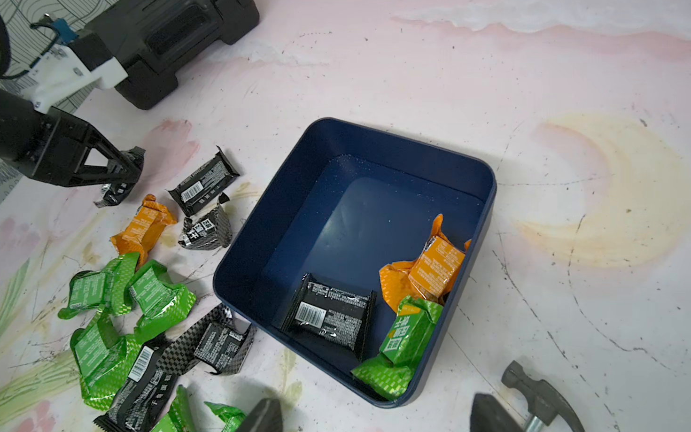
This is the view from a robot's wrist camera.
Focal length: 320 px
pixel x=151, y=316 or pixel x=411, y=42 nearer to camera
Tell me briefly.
Pixel x=151, y=316 is the nearer one.

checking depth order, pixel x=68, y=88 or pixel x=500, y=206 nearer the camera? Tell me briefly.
Closer: pixel x=500, y=206

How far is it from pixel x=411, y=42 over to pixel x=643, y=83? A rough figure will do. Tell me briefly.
10in or so.

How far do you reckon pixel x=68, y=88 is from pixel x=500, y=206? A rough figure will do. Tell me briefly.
approx 18in

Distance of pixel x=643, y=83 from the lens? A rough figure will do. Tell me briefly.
It's 11in away.

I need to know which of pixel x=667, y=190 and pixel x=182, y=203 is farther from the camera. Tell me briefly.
I think pixel x=182, y=203.

